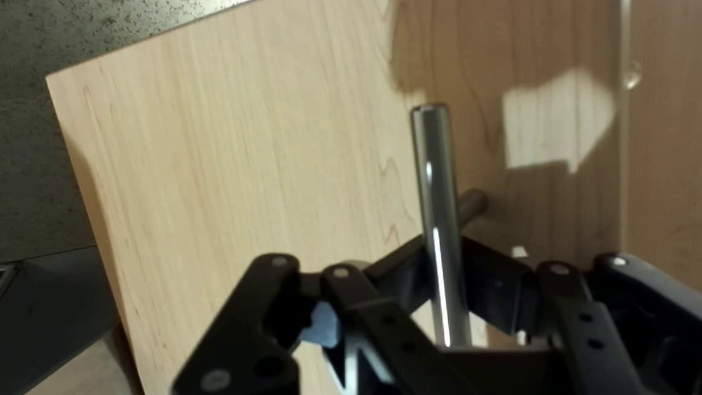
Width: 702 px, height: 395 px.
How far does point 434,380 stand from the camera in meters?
0.08

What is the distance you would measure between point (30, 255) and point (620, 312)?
2.628 feet

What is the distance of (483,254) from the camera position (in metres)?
0.14

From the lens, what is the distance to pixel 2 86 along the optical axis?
2.051 ft

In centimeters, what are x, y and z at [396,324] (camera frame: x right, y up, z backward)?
(1.0, -2.7, -9.5)

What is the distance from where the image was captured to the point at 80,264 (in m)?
0.68

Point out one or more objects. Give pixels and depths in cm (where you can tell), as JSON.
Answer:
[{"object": "door", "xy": [232, 167]}, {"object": "handle", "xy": [436, 184], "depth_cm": 13.5}]

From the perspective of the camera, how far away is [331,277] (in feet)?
0.39

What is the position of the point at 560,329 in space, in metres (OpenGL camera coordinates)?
(0.043, -0.027, -0.092)

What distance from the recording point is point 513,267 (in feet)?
0.42

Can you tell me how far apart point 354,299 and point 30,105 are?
71.0 cm

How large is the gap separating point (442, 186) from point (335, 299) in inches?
1.91

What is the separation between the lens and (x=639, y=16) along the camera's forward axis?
1.376 feet

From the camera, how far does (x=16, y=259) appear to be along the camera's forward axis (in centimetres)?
68.5

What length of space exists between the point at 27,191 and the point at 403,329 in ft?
2.47

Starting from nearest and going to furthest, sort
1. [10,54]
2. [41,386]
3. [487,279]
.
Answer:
[487,279] < [41,386] < [10,54]

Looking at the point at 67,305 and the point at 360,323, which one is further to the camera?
the point at 67,305

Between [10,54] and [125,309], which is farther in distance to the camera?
[10,54]
